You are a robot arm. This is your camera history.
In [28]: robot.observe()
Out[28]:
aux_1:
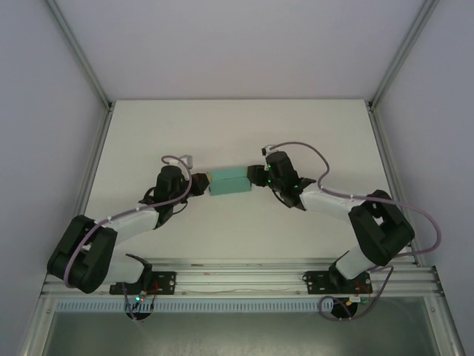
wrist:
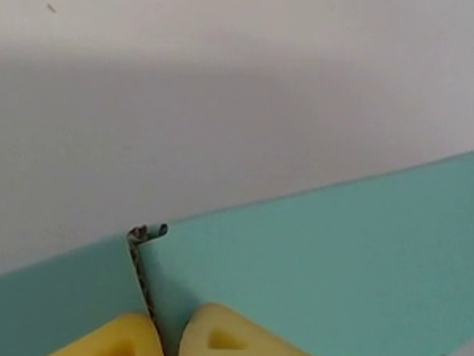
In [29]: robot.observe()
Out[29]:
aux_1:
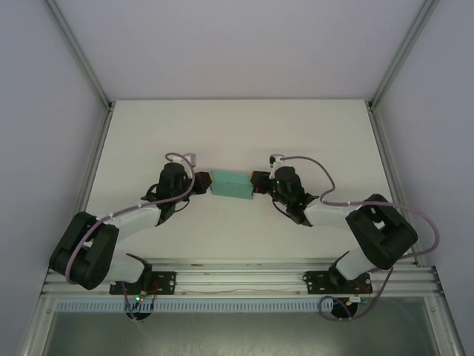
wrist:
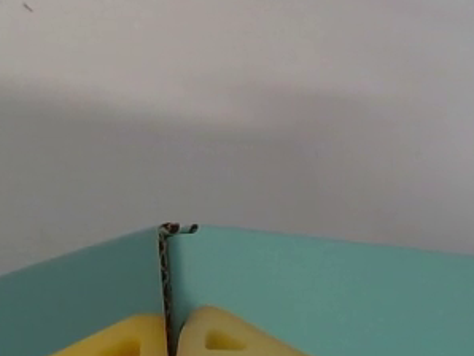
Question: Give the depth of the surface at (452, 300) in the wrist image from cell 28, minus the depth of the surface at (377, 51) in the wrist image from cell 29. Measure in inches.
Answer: -8.0 in

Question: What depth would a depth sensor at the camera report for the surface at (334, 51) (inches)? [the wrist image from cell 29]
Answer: 13.3 in

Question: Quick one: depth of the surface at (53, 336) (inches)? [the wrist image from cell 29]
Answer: 4.5 in

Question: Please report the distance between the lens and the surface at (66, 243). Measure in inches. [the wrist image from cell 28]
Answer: 7.7 in

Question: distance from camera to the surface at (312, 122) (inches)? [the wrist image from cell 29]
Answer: 12.0 in

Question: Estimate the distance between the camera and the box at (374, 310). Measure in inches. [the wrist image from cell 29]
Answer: 5.4 in

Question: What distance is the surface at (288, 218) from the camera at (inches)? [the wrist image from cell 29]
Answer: 10.7 in

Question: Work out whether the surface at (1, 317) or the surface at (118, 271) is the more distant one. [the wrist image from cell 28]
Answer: the surface at (1, 317)

